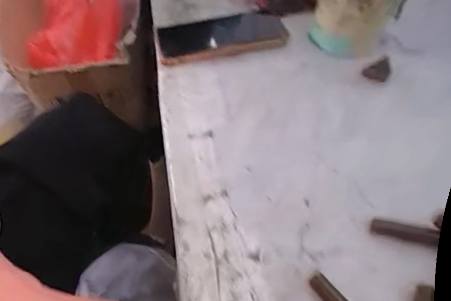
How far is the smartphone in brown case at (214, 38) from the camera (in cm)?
44.2
